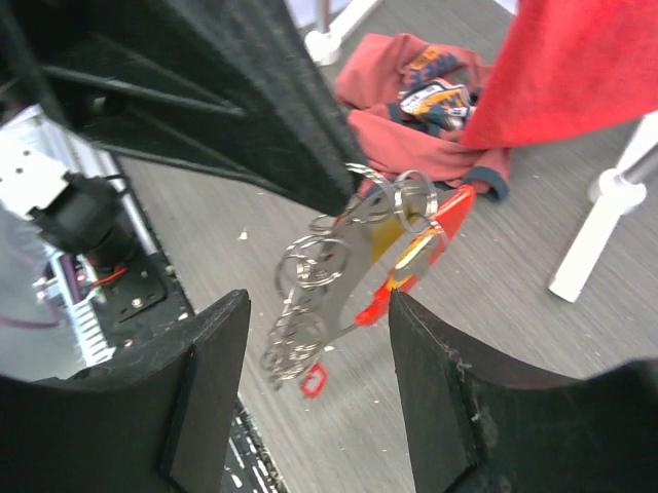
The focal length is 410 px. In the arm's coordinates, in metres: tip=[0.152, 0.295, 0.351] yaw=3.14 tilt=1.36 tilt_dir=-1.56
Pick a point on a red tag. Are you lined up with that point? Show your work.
Red tag: pixel (314, 382)
Spot straight below the gripper: (333, 409)
Gap right in the picture ~ -0.022 m
Gap up in the picture ~ 0.030 m
Picture right, in the arm's axes = (cos(yaw), sin(yaw)) = (cos(3.14), sin(3.14)) = (-1.000, 0.002)
Picture up, in the arm's axes = (-sin(yaw), cos(yaw)) = (-0.002, -1.000)
Move = gap right * picture right + gap up * picture up = -0.022 * (-1.000, 0.002) + 0.030 * (-0.002, -1.000) = (0.022, -0.030) m
Goal = tip + move = (0.152, 0.295) + (0.022, -0.030) = (0.174, 0.265) m
Length of the move = sqrt(0.022**2 + (-0.030)**2) = 0.037 m
Lined up (within 0.02 m)? 0.037 >= 0.02, so no
